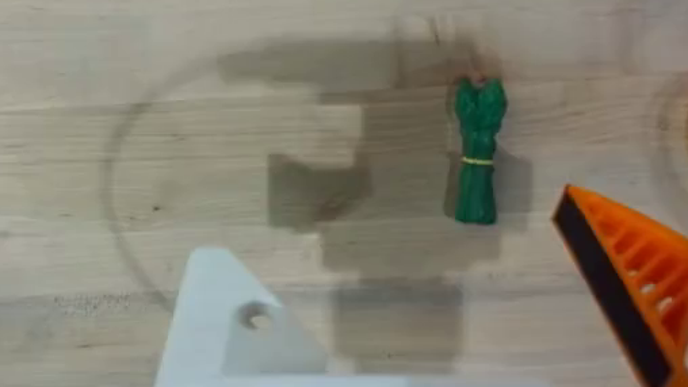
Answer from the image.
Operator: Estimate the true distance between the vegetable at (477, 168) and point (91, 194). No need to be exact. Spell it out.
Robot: Twenty-eight centimetres.
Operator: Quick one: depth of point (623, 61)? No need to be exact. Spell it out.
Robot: Thirty-six centimetres.
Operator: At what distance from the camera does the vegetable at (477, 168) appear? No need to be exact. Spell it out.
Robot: Thirty-four centimetres.
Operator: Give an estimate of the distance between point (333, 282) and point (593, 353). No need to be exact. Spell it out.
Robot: Twenty centimetres.
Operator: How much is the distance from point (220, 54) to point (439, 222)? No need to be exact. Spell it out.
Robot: Twenty centimetres.
